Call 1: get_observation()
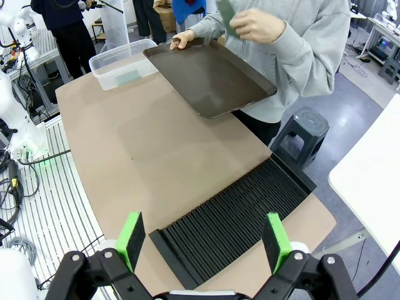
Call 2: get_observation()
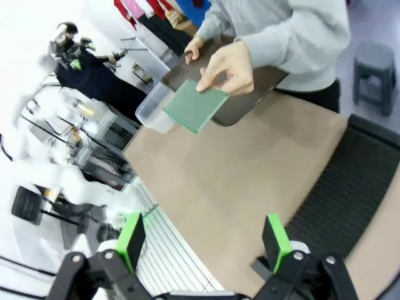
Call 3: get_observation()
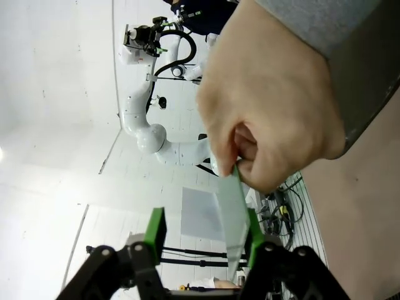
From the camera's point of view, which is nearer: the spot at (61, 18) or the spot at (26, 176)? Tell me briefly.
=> The spot at (61, 18), it seems.
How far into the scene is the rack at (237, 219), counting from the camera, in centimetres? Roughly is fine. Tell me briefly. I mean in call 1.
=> 59 cm, roughly.
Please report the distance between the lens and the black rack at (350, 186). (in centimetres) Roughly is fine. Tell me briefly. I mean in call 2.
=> 45 cm.
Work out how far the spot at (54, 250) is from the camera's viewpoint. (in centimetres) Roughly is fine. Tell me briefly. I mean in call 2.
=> About 101 cm.
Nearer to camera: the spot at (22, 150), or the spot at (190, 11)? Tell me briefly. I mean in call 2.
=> It's the spot at (22, 150).
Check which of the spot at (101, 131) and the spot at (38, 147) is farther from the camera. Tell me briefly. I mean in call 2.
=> The spot at (38, 147) is further.
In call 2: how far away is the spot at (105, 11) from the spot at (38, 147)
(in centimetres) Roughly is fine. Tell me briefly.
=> roughly 213 cm
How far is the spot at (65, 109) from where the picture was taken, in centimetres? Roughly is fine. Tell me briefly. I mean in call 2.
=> Depth: 167 cm.
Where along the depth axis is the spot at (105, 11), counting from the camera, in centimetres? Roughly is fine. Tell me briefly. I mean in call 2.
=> I'd say 145 cm.
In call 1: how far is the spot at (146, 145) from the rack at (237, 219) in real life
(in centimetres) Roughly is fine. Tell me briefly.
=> Approximately 39 cm.
